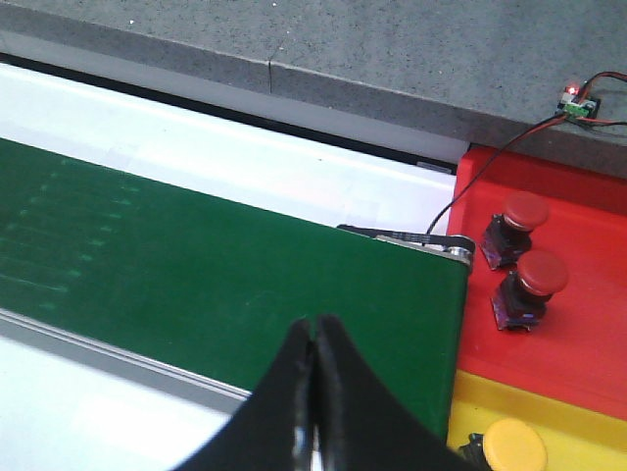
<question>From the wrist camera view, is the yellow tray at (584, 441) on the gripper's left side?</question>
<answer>No.</answer>
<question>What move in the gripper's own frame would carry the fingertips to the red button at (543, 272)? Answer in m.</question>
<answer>Right: 0.172 metres, down: 0.093 metres, forward: 0.236 metres.</answer>
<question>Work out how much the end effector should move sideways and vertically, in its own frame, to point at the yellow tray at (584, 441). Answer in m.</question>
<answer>Right: 0.200 metres, down: 0.208 metres.</answer>
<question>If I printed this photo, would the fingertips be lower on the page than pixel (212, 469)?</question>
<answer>No.</answer>
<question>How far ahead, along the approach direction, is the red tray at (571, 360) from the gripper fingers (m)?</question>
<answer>Approximately 0.242 metres.</answer>
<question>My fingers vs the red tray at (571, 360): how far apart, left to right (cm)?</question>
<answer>Right: 21.2 centimetres.</answer>
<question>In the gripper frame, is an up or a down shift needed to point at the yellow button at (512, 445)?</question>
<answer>Down.</answer>
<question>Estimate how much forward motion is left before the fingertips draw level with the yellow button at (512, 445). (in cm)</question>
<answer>Approximately 13.0 centimetres.</answer>
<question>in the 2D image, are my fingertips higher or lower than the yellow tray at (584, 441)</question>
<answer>Higher.</answer>
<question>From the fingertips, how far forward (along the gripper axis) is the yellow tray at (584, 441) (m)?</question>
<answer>Approximately 0.187 metres.</answer>
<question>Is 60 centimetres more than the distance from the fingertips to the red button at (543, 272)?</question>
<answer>Yes.</answer>
